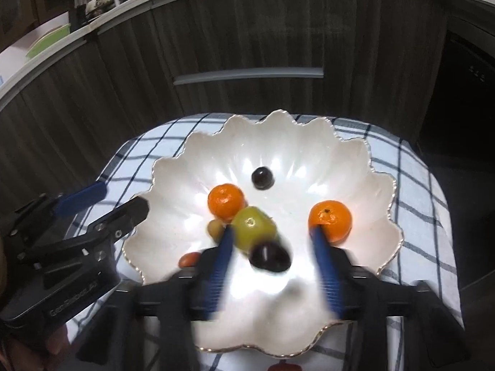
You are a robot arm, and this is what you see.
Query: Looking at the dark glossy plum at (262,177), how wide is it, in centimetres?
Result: 2.8
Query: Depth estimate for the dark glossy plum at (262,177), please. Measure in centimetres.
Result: 27.6
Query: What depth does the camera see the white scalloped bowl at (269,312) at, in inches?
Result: 7.0
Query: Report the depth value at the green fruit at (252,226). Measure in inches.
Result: 8.0
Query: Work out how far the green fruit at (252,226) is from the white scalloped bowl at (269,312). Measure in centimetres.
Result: 8.6
